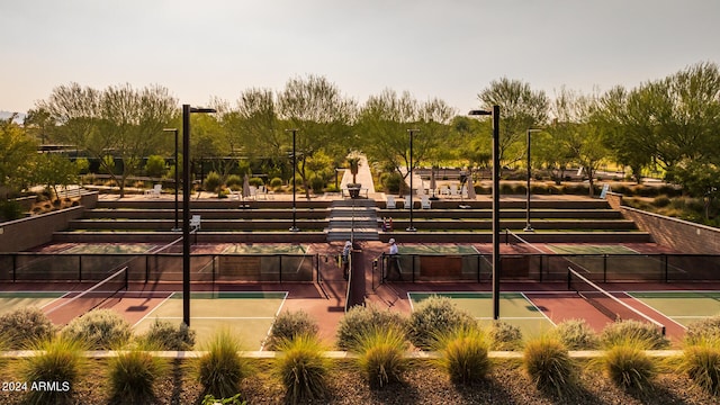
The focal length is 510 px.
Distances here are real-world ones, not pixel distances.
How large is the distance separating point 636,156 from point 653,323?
2982 cm

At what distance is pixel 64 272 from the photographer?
1953 centimetres

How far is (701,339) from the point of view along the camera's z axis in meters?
9.75

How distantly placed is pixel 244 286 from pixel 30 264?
8.17 meters

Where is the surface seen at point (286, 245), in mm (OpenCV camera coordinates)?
(-3920, 2304, 27109)

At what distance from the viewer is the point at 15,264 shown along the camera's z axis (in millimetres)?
19422

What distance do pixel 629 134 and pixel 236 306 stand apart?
110ft

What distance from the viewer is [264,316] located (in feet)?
52.4

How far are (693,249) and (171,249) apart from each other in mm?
26022

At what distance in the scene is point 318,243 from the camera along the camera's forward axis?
92.6 ft

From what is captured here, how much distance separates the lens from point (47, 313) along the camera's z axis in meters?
16.0

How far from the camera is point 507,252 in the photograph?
2447 cm

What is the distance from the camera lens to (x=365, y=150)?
4228cm

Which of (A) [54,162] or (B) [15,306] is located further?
(A) [54,162]

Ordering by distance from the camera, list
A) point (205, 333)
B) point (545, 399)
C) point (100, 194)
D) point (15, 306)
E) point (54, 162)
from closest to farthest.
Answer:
point (545, 399)
point (205, 333)
point (15, 306)
point (54, 162)
point (100, 194)

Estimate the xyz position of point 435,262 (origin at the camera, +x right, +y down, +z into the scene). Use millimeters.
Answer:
(2952, 2340, 19812)

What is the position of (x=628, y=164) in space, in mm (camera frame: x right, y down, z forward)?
(21670, -3044, 41156)

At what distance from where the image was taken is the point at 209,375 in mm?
8594

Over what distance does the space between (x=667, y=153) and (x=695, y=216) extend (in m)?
7.56

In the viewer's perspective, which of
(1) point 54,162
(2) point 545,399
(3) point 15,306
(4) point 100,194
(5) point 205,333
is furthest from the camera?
(4) point 100,194

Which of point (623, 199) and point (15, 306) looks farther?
point (623, 199)

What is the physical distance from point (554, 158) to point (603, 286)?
28.6 metres

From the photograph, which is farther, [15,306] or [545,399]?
[15,306]
